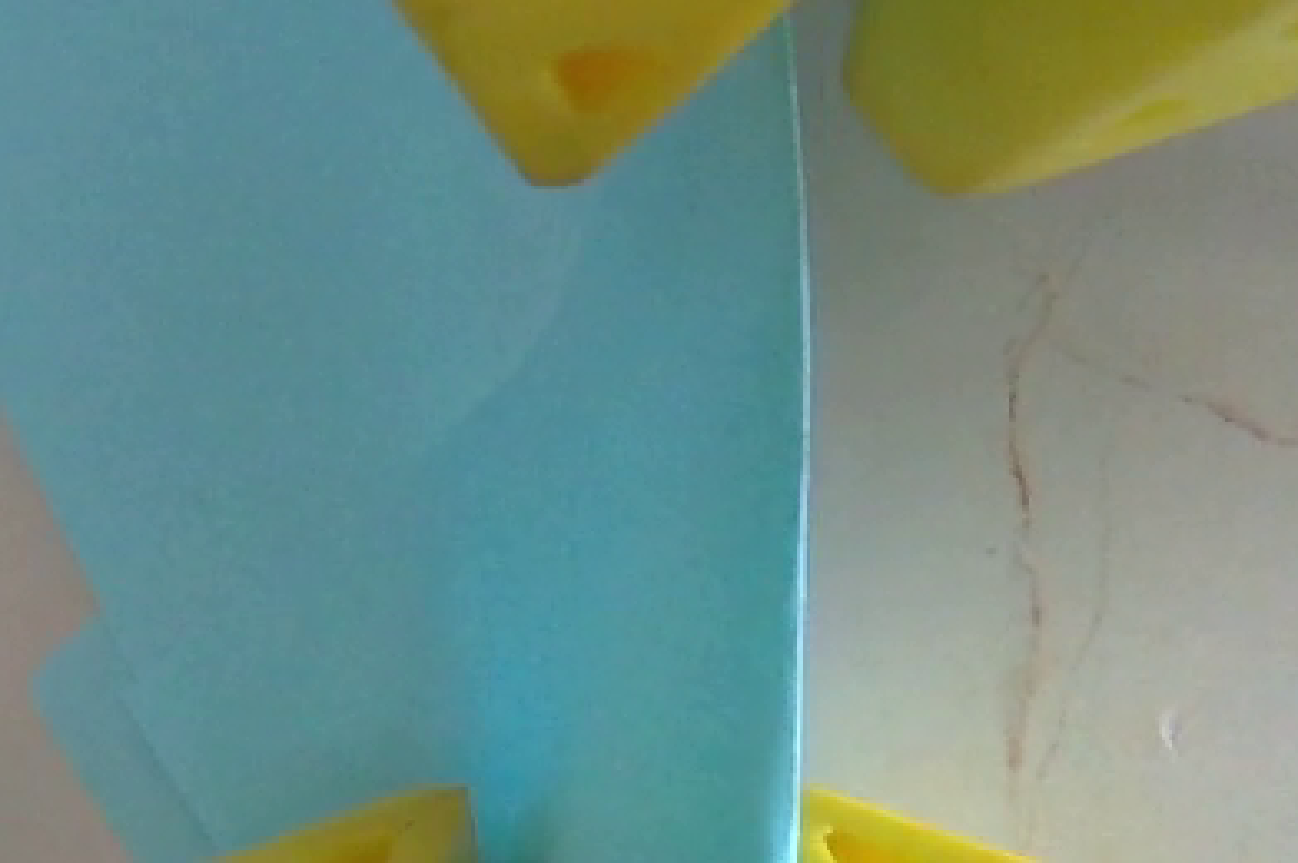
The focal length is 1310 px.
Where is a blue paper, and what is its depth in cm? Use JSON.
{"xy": [419, 446], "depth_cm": 11.3}
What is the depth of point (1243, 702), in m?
0.104
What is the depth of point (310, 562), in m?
0.110
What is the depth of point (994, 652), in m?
0.107
